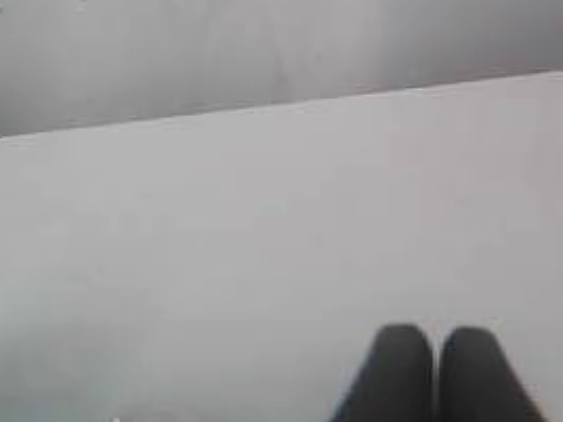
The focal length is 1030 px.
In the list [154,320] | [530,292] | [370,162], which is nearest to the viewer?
[530,292]

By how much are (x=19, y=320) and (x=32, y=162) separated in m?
0.252

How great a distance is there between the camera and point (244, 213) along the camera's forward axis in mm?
647

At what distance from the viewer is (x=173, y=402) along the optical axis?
48.4 cm

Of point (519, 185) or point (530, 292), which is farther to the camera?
point (519, 185)

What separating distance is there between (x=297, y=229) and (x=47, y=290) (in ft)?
0.473

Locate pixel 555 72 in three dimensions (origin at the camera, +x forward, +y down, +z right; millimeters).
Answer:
(766, -105, 208)

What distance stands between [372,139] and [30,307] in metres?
0.247

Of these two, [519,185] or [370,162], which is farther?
[370,162]

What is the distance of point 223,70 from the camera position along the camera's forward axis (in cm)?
88.6

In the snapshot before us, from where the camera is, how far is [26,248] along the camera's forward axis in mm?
674

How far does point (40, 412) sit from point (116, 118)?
0.453 m

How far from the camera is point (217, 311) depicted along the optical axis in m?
0.547

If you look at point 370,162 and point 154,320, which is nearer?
point 154,320

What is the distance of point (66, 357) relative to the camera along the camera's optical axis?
1.781 feet

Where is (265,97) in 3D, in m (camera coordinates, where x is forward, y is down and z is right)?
(0.891, -0.097, -0.013)

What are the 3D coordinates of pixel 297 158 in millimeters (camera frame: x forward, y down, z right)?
(707, -36, 11)

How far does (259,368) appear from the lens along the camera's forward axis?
49.0cm

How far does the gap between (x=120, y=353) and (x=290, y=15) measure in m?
0.404

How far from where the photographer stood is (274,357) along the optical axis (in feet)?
1.621

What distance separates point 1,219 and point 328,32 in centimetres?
29.8

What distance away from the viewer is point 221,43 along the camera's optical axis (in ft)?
2.870

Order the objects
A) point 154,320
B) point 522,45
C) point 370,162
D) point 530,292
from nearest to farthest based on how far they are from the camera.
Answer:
1. point 530,292
2. point 154,320
3. point 370,162
4. point 522,45
